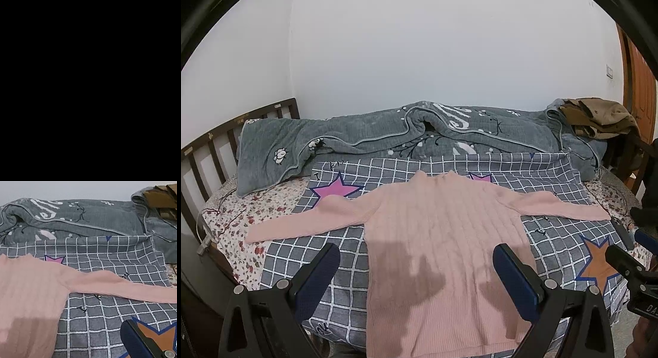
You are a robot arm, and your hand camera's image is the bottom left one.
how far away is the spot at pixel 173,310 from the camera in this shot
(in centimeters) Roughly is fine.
It's about 38 cm away.
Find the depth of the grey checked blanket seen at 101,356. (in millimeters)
276 mm or so.
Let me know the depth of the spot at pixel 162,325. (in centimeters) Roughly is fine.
The camera is 33 cm from the spot at pixel 162,325.
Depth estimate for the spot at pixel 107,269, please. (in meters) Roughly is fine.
Its depth is about 0.55 m.
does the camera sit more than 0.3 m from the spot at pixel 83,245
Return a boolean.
true
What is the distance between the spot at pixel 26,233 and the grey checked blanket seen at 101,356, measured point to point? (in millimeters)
564 mm or so.
